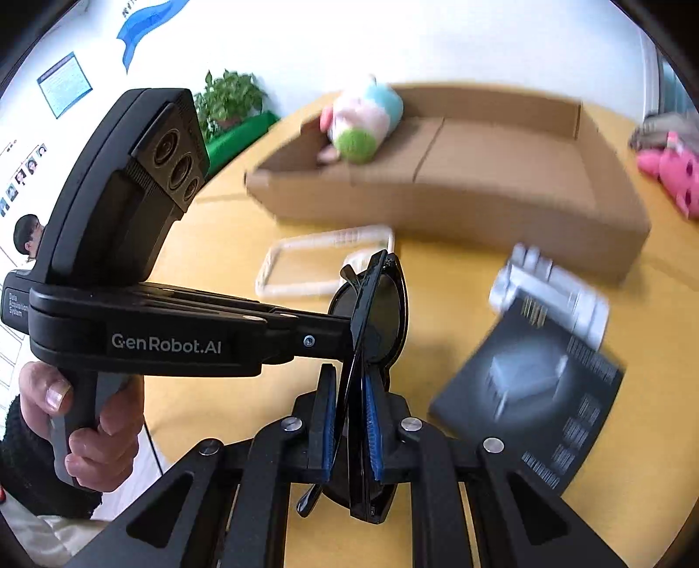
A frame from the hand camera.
Pixel column 259, row 95 sits deeper in the scene than the black booklet @ column 532, row 393, by 85.9 cm.
Pixel column 543, row 400 appears at a camera distance of 12.0 cm.
Depth-wise, the plush toy @ column 362, row 122 exceeds the white packet @ column 550, row 292 by 16.2 cm.
The difference in camera distance, the open cardboard box @ column 480, row 174 minus the sunglasses @ column 380, row 315, is 16.0 cm.
The sunglasses @ column 380, row 315 and the open cardboard box @ column 480, row 174 sit about 29.3 cm from each other.
Relative to the camera, pixel column 284, row 208 sits at a depth of 33.8 cm.
